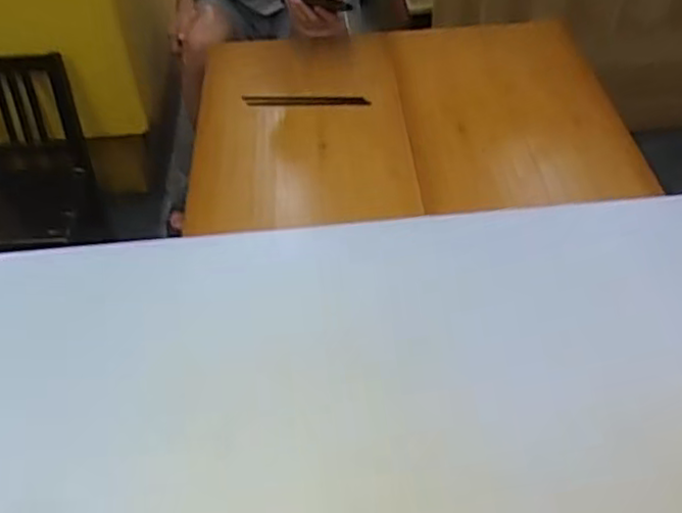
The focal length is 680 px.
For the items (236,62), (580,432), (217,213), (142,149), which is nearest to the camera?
(580,432)

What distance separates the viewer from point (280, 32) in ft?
6.317

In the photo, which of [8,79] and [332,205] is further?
[8,79]

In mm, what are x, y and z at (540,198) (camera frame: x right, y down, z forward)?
(329, -95, 1133)

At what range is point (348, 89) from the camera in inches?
54.93

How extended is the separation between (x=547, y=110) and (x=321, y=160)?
0.448 meters

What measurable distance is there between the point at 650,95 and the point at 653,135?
0.130 meters

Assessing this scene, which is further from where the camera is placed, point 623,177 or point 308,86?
point 308,86

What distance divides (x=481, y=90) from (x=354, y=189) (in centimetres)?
38.1

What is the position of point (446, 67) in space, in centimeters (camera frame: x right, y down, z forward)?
(22.0, -39.3, 143.2)

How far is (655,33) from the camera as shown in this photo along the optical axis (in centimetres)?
196.3

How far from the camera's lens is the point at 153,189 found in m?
2.166

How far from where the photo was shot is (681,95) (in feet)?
6.793

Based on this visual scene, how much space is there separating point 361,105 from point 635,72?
1.088m

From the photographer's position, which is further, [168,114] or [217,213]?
[168,114]

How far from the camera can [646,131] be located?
213.4cm

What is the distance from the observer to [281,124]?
132.5 cm

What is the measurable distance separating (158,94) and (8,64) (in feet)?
2.108

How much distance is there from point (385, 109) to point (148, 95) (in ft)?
3.562

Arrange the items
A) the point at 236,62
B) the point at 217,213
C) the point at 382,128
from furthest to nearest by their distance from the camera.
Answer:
the point at 236,62, the point at 382,128, the point at 217,213

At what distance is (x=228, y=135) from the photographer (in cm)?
130.0

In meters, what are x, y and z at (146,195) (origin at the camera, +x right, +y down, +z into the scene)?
(-0.603, -0.188, 2.113)

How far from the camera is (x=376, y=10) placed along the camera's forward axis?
2.779 m
